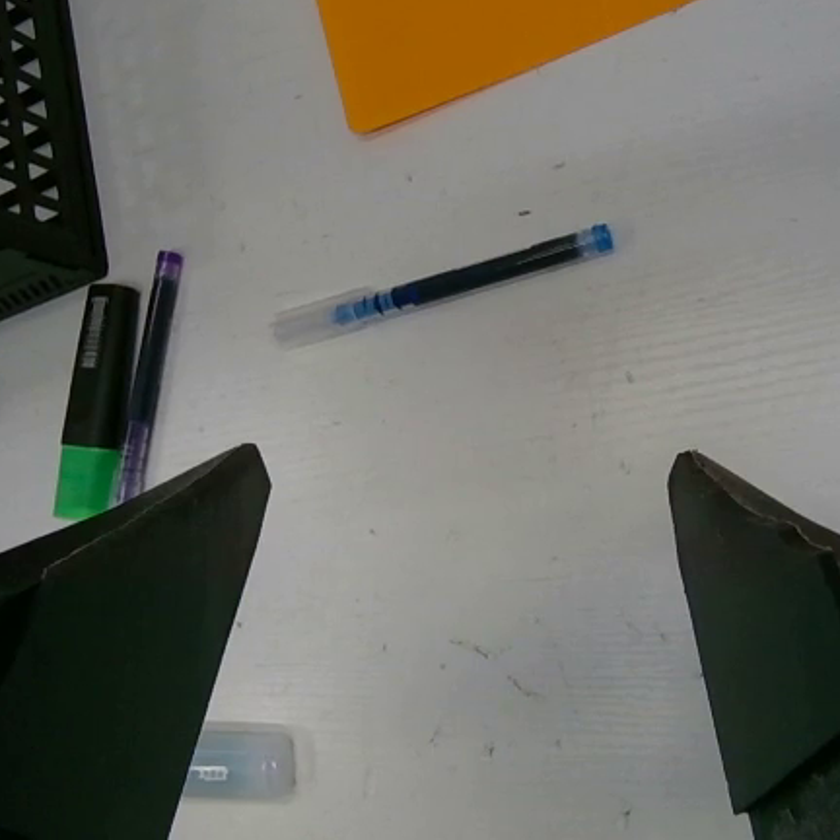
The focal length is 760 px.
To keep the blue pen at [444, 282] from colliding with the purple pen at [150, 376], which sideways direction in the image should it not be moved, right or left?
left
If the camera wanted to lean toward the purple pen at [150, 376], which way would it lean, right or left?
left
